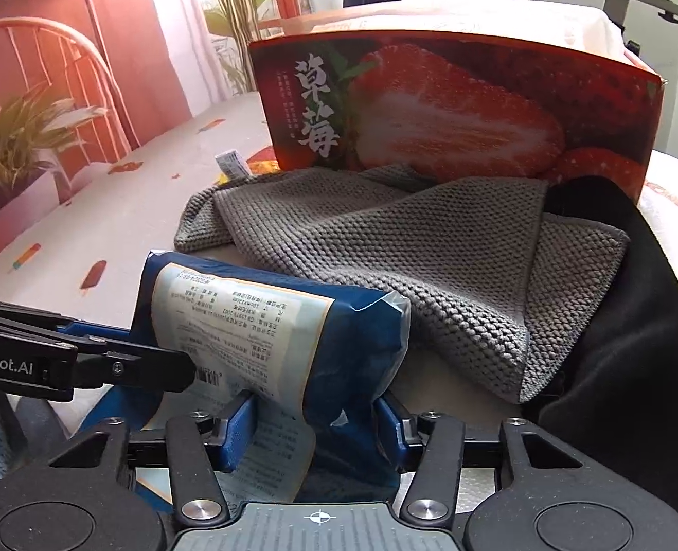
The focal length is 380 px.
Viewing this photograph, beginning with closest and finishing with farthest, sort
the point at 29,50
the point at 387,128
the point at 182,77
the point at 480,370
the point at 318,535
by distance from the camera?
the point at 318,535, the point at 480,370, the point at 387,128, the point at 29,50, the point at 182,77

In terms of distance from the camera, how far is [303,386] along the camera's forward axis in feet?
0.406

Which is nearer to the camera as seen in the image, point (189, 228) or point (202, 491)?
point (202, 491)

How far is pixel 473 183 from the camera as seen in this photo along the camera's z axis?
9.26 inches

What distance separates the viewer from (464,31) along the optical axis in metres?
0.235

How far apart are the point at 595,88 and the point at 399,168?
0.159 meters

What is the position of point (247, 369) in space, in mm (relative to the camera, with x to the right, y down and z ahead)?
(-33, 33, 133)

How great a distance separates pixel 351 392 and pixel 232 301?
0.054m

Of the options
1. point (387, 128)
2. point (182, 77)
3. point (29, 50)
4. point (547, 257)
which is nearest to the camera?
point (547, 257)

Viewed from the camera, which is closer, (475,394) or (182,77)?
(475,394)

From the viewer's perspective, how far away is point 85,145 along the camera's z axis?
1.465 ft

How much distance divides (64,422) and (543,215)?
1.074ft

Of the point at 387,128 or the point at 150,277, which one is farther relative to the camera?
the point at 387,128

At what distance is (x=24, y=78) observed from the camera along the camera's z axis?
0.324 meters

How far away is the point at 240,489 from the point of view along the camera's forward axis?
0.135m

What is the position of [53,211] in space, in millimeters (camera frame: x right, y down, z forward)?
(-394, -100, 426)

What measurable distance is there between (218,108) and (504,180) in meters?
0.533

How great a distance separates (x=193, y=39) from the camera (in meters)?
0.539

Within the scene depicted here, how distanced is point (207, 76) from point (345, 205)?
0.507 m

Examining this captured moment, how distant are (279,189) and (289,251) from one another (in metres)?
0.085

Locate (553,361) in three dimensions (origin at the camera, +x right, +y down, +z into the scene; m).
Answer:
(0.098, 0.037, 0.153)

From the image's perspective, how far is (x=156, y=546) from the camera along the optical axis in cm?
4.2

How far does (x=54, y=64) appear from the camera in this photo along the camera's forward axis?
35.5 centimetres
